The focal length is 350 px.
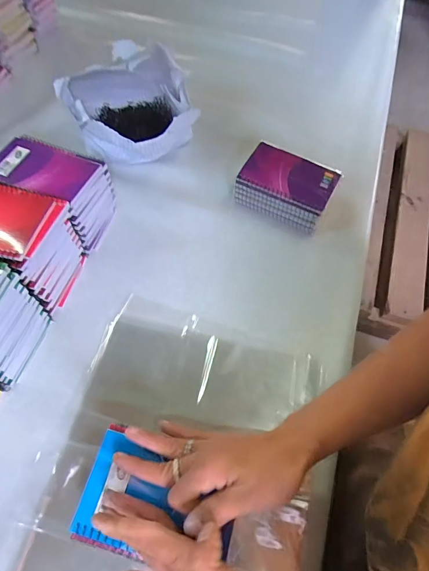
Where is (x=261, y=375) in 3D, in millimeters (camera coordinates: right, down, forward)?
(56, 107, 420)

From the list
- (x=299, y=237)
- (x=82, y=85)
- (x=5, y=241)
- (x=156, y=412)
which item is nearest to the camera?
(x=156, y=412)

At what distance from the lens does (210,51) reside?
0.775 meters

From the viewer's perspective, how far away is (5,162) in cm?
44.6

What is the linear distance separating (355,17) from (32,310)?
967 millimetres

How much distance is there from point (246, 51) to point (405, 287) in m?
0.882

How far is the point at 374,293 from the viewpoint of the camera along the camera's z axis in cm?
123.5

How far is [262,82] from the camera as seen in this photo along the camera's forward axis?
0.809 metres

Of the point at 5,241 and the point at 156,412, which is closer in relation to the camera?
the point at 156,412

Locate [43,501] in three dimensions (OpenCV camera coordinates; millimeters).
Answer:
(-167, 210, 344)

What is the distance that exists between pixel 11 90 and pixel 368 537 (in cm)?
87.6

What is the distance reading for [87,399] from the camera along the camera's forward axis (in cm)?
39.4

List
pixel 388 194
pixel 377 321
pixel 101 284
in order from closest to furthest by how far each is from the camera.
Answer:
1. pixel 101 284
2. pixel 377 321
3. pixel 388 194

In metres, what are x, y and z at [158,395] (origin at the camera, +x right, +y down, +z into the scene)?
(-0.063, 0.124, 0.400)

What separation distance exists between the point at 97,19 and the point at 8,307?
818mm

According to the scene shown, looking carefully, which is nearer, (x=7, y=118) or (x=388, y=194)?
(x=7, y=118)

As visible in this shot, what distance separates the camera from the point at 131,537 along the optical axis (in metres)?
0.256

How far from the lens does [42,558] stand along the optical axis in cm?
32.4

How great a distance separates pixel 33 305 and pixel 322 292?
1.172ft

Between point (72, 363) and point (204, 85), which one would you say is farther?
point (204, 85)

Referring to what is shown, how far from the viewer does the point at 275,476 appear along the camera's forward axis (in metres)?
0.267

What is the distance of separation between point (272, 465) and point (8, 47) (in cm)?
80.9

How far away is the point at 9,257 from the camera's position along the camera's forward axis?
14.10 inches
